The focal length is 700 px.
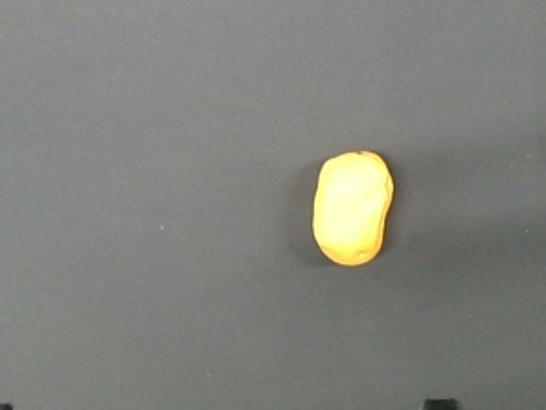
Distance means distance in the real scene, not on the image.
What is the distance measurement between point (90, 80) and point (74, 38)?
0.034 m

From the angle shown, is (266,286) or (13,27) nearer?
(13,27)

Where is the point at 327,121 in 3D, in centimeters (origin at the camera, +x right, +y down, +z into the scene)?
(4.4, -6.8, 56.3)

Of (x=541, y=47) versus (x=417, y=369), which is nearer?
(x=541, y=47)

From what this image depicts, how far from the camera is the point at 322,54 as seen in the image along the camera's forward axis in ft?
1.794

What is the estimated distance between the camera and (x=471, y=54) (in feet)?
1.787

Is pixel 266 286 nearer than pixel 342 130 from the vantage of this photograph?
No

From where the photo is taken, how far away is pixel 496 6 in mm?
533

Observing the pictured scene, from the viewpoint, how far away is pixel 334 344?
62.1cm

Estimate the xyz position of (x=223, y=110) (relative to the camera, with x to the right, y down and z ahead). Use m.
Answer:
(-0.040, -0.076, 0.561)

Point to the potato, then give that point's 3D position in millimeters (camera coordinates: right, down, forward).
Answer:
(351,209), at (60, 3, 537)

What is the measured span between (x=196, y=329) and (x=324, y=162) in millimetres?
187

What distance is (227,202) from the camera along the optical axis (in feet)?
1.914

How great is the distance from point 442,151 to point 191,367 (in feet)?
0.953

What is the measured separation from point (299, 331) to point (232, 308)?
62 millimetres

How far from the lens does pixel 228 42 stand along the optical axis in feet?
1.787

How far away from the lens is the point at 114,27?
1.779 feet

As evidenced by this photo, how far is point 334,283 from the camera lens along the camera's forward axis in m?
0.604
